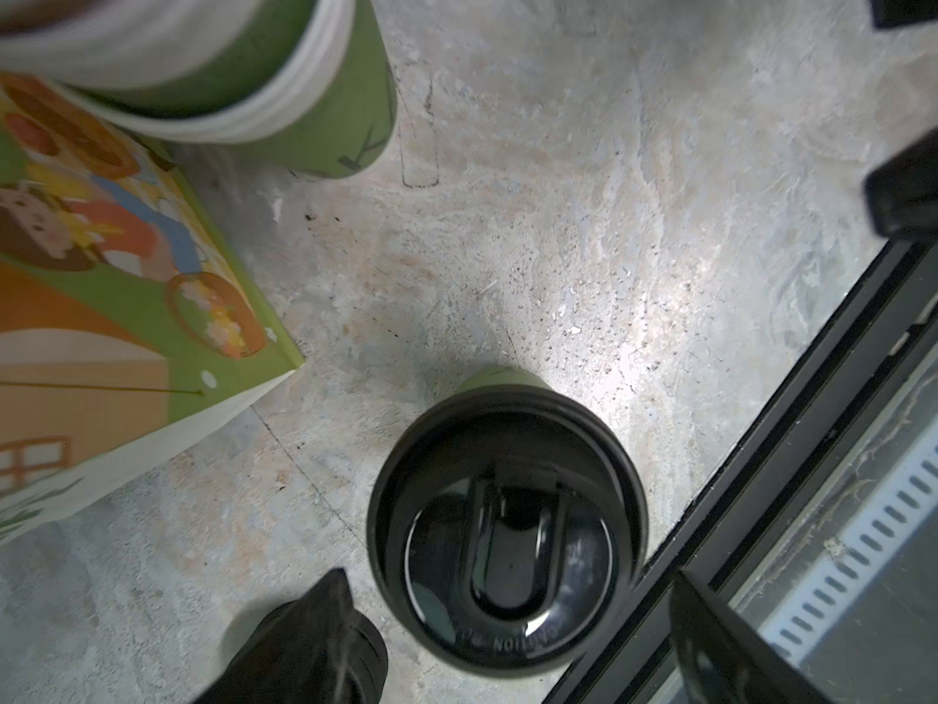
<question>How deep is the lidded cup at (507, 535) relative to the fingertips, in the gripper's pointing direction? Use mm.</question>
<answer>9 mm</answer>
